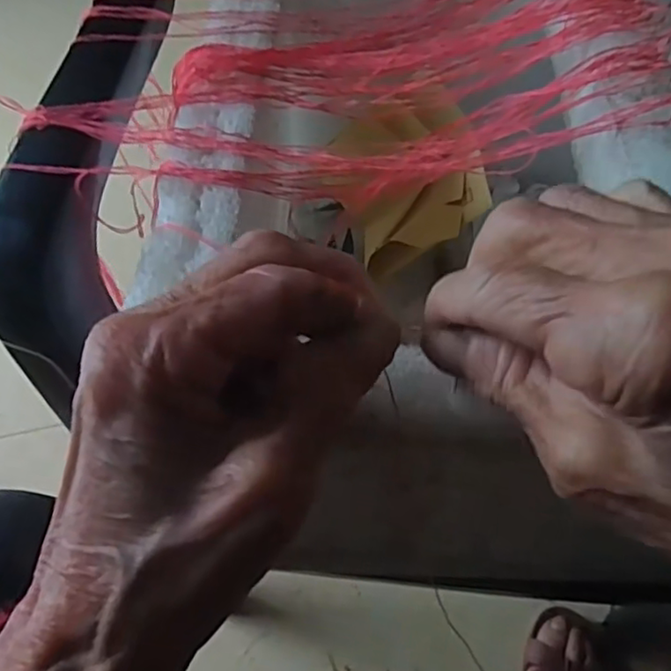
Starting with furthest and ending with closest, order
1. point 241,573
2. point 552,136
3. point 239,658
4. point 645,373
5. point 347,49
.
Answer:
point 239,658 > point 347,49 > point 552,136 > point 241,573 > point 645,373

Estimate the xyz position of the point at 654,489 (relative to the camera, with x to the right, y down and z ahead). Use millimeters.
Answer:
(64, 31, 128)

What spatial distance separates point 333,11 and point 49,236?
0.188m

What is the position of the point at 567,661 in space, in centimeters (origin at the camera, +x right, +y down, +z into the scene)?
(21.1, 29.6, 59.0)

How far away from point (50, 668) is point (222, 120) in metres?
0.216

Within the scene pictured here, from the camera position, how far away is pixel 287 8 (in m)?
0.327

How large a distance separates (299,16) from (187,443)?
0.266 metres

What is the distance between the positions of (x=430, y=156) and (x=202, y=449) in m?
0.159

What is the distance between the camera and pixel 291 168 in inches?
10.28

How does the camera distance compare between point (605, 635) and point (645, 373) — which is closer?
point (645, 373)

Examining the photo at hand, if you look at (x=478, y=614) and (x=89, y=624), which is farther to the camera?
(x=478, y=614)

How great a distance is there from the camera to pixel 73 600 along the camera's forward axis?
140mm

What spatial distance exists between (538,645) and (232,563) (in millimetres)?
563

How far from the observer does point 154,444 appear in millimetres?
139

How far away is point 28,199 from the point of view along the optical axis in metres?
0.268

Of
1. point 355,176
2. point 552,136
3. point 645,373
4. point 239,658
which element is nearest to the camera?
point 645,373

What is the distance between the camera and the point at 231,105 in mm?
281

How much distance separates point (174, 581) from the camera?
13.7cm

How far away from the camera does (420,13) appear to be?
0.970 feet

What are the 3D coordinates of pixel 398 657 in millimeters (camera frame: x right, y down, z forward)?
(60, 304, 619)

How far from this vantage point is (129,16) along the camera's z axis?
0.321m

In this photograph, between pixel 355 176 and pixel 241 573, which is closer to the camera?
pixel 241 573

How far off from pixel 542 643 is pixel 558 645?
1.4 cm
